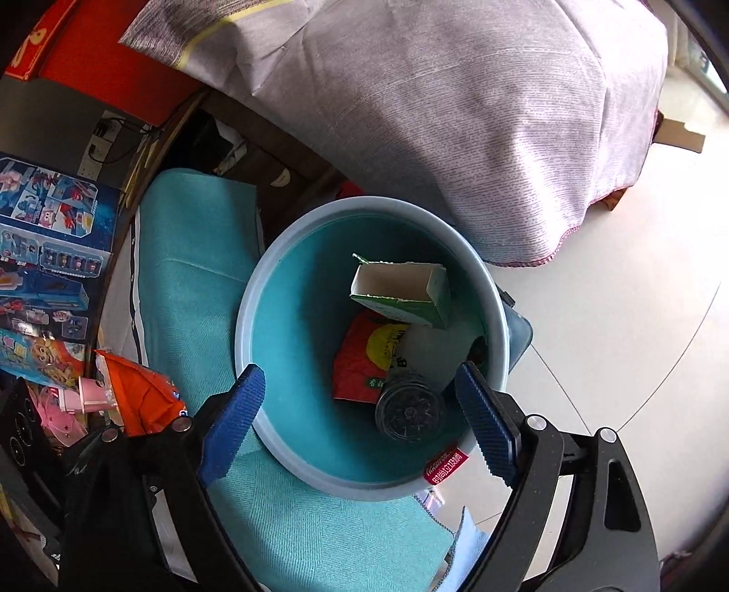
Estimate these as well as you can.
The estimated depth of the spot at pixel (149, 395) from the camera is 11.1 centimetres.
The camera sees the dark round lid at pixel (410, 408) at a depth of 23.7 centimetres.
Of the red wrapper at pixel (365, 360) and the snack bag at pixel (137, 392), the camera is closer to the snack bag.
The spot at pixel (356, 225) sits 22.6 centimetres from the camera.
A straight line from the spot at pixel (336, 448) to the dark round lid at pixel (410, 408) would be 8.0 centimetres long.
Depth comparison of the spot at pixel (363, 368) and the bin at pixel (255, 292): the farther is the spot at pixel (363, 368).
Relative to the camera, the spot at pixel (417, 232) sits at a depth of 19.2 centimetres.
